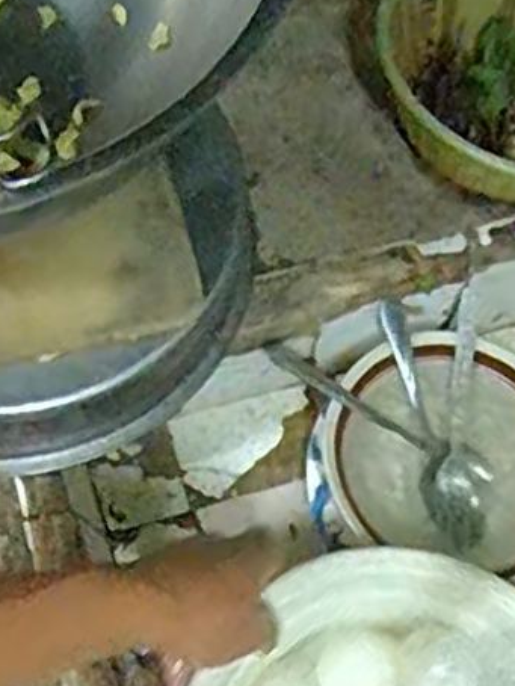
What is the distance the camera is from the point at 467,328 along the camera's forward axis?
2.223 ft

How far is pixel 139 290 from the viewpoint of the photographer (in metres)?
0.524

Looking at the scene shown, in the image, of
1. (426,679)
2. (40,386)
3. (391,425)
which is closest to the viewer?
(40,386)

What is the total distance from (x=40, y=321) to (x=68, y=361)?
0.027 m

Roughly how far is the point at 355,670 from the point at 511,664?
9.0cm

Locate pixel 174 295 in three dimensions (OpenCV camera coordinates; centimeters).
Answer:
(-4.5, -2.6, 52.4)

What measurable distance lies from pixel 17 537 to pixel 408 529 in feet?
0.868

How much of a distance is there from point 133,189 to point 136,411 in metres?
0.130

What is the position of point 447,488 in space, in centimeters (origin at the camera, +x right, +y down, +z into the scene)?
(12.5, 9.6, 65.9)

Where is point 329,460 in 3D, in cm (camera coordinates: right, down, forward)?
(4.8, 7.8, 65.7)

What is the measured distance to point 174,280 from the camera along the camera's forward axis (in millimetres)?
528

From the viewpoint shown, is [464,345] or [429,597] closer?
[429,597]

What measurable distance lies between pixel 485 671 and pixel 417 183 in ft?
1.035

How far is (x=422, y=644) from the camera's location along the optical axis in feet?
1.966

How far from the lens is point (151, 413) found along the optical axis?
1.893ft

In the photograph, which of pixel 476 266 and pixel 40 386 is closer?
pixel 40 386

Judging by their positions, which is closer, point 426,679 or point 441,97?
point 426,679

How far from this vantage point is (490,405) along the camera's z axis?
704 mm

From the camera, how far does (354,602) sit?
1.954 ft

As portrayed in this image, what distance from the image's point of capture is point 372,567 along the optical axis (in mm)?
593

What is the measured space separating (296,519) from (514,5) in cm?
39.6

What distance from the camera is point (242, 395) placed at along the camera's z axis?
0.703 meters

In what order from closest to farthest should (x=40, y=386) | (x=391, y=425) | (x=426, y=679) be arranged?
(x=40, y=386) → (x=426, y=679) → (x=391, y=425)
